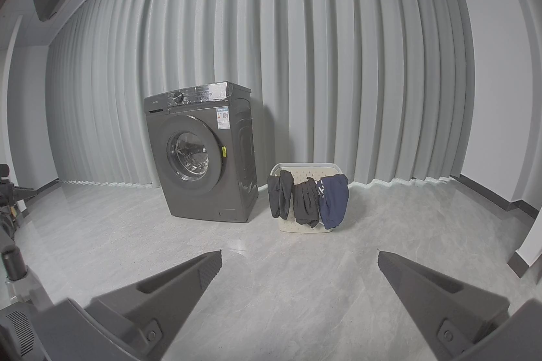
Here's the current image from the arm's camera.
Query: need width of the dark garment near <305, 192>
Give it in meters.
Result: 0.116
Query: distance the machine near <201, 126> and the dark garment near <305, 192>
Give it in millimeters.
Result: 611
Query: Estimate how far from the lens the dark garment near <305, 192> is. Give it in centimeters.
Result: 79.6
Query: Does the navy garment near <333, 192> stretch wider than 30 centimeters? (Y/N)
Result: N
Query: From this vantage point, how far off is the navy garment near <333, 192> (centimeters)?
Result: 78.1
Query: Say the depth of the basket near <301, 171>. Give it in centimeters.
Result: 107.2
